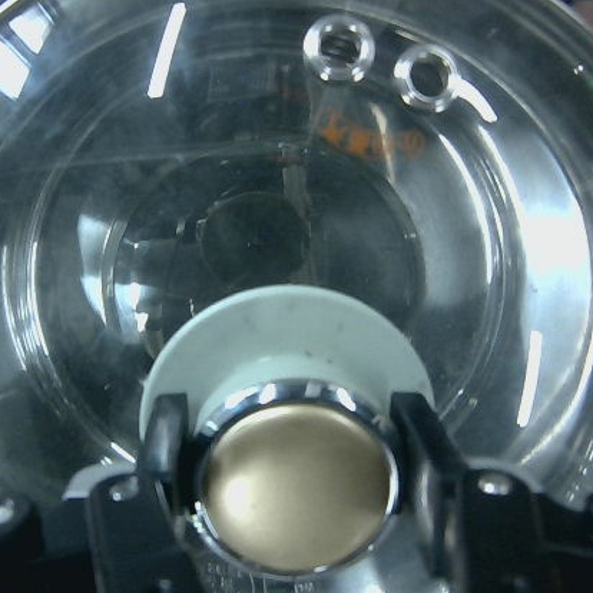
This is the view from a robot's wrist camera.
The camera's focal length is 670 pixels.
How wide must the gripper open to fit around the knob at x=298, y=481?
I'd put it at 3.6 cm.
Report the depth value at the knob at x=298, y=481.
Looks like 13.4 cm.
